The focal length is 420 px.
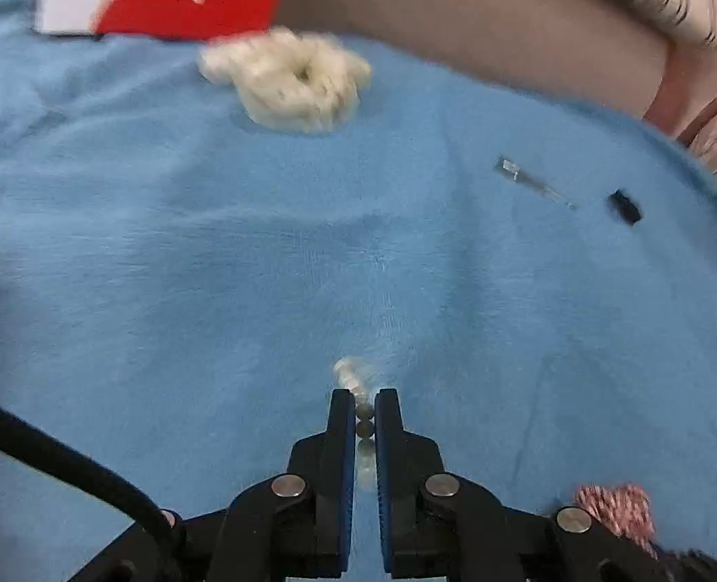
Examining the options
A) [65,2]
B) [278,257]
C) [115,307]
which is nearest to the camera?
[115,307]

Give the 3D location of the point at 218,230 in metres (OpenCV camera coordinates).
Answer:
(-0.073, -0.032, 0.210)

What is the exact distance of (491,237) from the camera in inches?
10.79

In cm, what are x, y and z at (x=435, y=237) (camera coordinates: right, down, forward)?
(4.7, -3.3, 25.5)

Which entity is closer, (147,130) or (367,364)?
(367,364)

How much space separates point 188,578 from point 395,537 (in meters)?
0.041

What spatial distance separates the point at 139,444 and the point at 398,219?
189 millimetres

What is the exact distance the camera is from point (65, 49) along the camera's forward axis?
25.6cm

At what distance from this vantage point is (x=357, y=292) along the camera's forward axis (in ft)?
0.727

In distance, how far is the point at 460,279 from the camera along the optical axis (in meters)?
0.246

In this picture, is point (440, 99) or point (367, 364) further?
point (440, 99)

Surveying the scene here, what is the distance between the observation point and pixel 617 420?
0.231 m

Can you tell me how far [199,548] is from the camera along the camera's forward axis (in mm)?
67

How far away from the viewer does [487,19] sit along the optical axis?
0.398 meters

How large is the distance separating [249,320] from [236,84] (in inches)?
6.79

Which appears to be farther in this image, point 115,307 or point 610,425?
point 610,425

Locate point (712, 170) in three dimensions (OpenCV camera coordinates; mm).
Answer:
(557, -191, 471)

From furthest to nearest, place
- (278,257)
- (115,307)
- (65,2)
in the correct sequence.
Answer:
1. (65,2)
2. (278,257)
3. (115,307)

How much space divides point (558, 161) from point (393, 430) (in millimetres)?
360

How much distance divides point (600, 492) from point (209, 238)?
0.835 ft

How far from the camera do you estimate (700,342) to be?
0.299 metres

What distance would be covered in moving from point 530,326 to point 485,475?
10.0 cm

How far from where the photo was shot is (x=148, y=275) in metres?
0.187
